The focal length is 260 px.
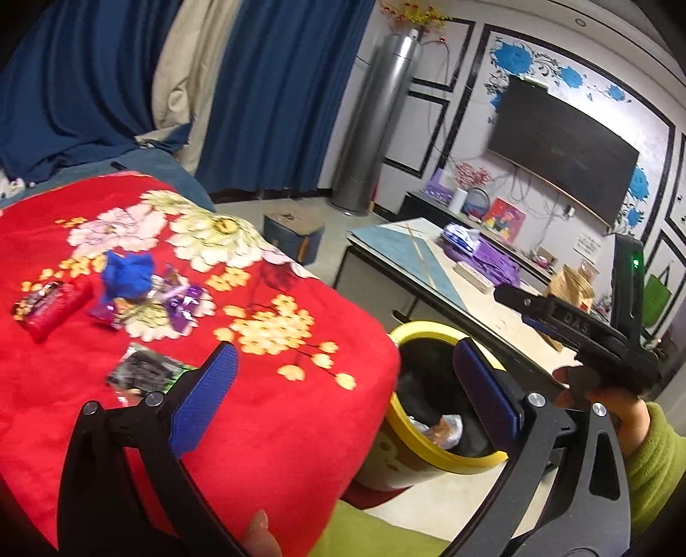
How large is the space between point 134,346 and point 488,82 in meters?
2.637

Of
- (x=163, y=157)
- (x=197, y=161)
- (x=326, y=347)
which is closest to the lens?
(x=326, y=347)

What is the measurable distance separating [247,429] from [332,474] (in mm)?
72

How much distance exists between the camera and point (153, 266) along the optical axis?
9.01 inches

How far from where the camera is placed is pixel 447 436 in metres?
0.388

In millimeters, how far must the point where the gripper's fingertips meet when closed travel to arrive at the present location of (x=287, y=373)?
100

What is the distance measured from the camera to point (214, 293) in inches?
10.67

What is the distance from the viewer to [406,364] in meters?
0.455

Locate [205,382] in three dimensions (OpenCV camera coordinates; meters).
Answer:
(-0.048, 0.038, 0.078)

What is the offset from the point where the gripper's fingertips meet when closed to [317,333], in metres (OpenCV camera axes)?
(-0.025, 0.027, 0.135)

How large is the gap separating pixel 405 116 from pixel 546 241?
168.8 cm

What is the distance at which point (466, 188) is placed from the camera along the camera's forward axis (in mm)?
1859

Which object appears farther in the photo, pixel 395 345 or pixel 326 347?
pixel 395 345

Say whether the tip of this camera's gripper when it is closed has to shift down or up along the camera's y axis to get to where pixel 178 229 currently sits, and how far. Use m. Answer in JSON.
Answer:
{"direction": "up", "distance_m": 0.097}

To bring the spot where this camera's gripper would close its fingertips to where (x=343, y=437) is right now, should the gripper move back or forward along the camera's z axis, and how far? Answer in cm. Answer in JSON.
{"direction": "forward", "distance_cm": 5.0}

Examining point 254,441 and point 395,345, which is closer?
point 254,441

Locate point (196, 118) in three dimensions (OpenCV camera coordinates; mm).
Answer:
(-863, -907, 1182)

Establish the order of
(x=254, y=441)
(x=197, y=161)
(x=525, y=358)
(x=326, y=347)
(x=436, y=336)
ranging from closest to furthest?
(x=254, y=441) → (x=326, y=347) → (x=436, y=336) → (x=525, y=358) → (x=197, y=161)

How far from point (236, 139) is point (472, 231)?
159.3 centimetres

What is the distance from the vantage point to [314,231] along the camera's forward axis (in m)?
1.348

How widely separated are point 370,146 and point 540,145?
1471 millimetres

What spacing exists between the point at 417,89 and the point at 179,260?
2.581 meters

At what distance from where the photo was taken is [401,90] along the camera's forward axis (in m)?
1.880

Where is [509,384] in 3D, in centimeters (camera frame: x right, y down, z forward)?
(5.7, 3.8, 7.1)

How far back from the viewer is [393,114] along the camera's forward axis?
200.9cm

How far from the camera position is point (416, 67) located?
179.8 centimetres

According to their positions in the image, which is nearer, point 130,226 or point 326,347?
point 326,347
